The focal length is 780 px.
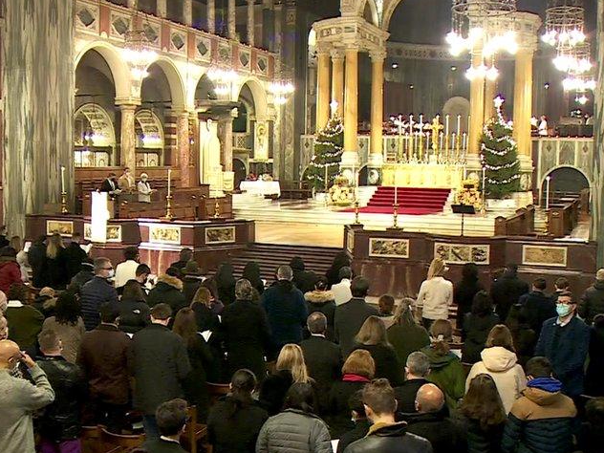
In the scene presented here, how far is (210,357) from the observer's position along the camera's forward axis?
21.0ft

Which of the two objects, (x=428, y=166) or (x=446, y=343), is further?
(x=428, y=166)

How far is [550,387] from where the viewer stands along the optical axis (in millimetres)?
4847

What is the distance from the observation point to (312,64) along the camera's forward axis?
3185 centimetres

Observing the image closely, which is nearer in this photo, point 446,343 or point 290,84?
point 446,343

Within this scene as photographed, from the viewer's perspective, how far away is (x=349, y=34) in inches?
1038

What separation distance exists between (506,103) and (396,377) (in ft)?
95.4

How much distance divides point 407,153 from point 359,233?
1394 centimetres

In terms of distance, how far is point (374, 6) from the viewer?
28.4 m

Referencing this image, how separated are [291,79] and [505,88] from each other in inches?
350

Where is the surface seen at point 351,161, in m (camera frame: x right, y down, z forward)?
(1.67, -2.24, 26.85)

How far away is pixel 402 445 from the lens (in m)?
3.82

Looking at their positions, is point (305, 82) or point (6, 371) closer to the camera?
point (6, 371)

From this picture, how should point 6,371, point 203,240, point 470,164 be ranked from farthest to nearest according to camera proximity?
1. point 470,164
2. point 203,240
3. point 6,371

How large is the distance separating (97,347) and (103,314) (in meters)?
0.25

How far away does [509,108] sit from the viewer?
3336cm

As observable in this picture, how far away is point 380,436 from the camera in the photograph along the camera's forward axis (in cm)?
386

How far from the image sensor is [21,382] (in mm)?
4516

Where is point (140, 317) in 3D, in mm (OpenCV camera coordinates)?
(-1367, 770, 6509)

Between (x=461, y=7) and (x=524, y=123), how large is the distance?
42.0 ft

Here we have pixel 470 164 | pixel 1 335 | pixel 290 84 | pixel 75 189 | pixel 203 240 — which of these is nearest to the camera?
pixel 1 335

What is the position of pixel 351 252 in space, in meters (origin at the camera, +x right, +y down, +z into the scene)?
(0.96, 0.52, 15.41)

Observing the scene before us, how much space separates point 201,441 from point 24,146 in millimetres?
13392
